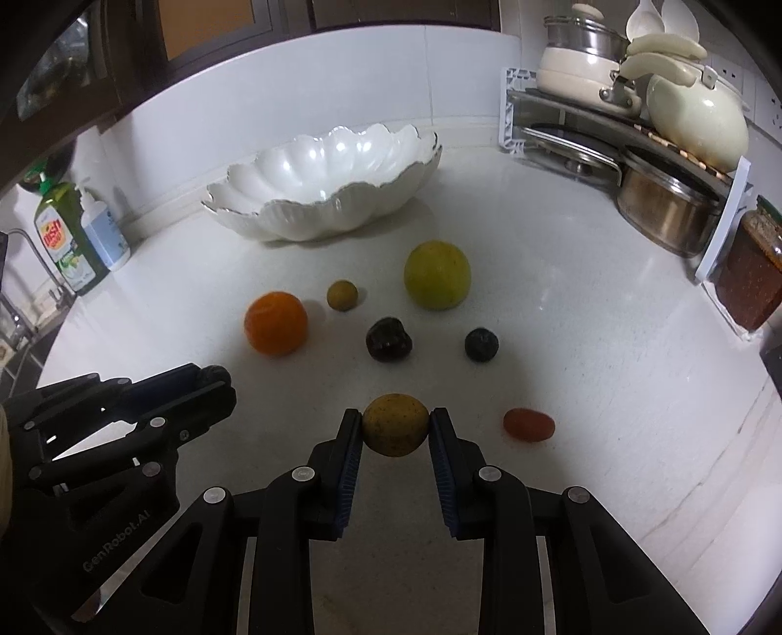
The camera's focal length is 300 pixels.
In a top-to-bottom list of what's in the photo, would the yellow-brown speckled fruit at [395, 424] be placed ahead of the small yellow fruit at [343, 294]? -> no
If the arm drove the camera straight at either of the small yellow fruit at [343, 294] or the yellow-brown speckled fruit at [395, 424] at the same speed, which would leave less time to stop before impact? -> the yellow-brown speckled fruit
